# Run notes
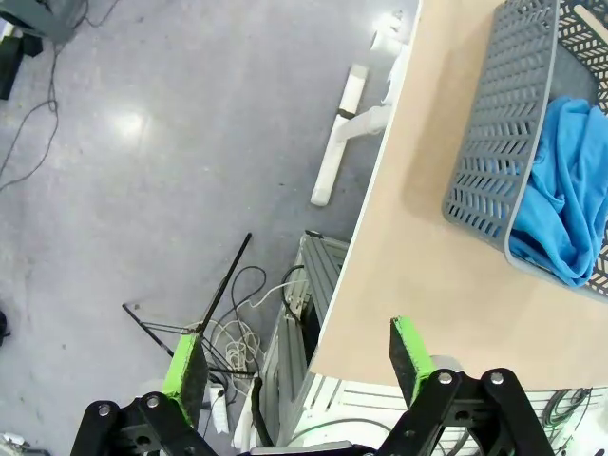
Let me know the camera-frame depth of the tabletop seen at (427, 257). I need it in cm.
35.8

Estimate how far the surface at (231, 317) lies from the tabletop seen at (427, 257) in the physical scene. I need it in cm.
106.6

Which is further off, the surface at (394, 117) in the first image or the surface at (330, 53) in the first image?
surface at (330, 53) in the first image

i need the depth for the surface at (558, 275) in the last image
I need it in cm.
23.3

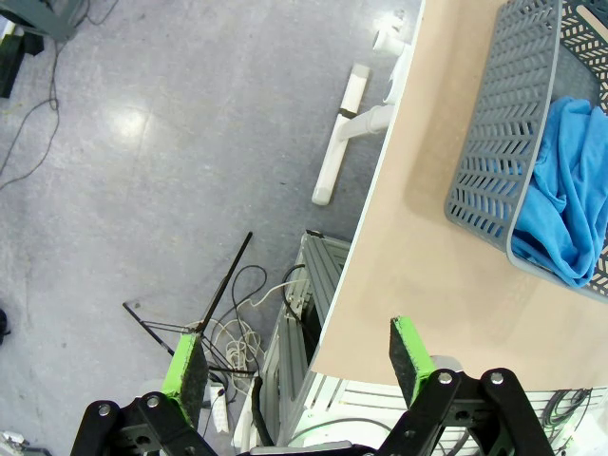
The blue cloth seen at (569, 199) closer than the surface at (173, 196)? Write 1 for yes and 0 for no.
1

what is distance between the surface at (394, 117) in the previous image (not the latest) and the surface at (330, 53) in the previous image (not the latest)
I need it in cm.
93.2

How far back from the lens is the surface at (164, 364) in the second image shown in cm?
132.0

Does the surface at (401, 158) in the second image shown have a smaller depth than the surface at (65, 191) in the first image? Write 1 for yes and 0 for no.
1

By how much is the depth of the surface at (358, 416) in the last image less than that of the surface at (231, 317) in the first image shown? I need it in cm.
71.9

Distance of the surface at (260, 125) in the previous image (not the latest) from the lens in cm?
114.2

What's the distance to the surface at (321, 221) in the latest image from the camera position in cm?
123.8

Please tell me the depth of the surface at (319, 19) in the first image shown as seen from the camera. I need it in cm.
106.8

